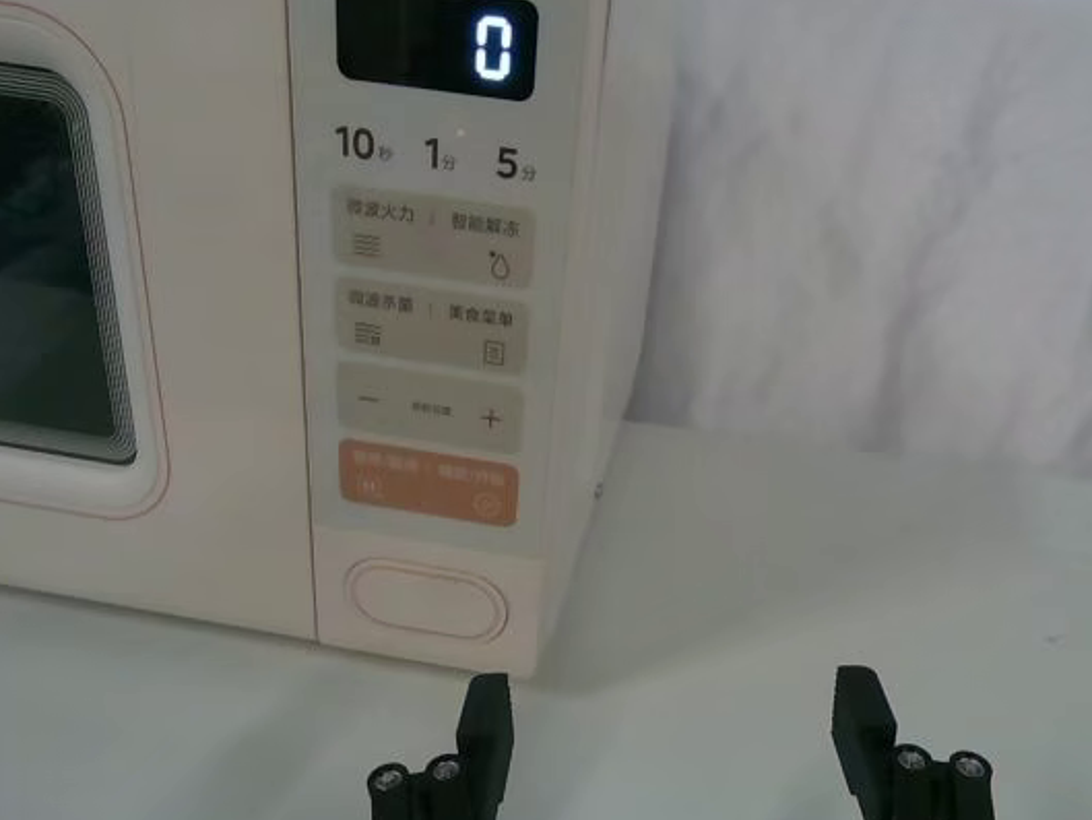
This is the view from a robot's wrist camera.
Input: Length of the button near x=424, y=597, in inches?
Output: 2.2
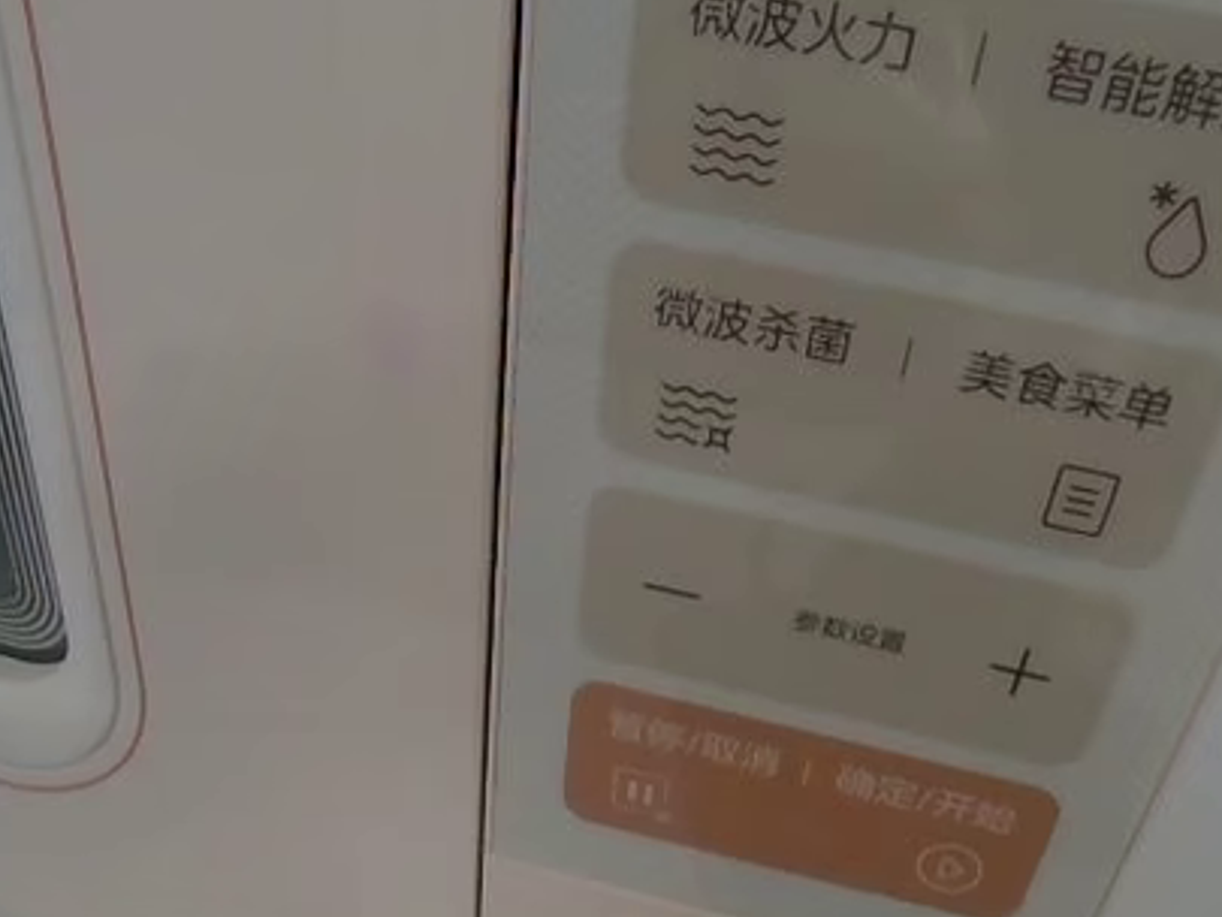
Input: Length of the orange key near x=816, y=806, in inches?
Output: 2.3
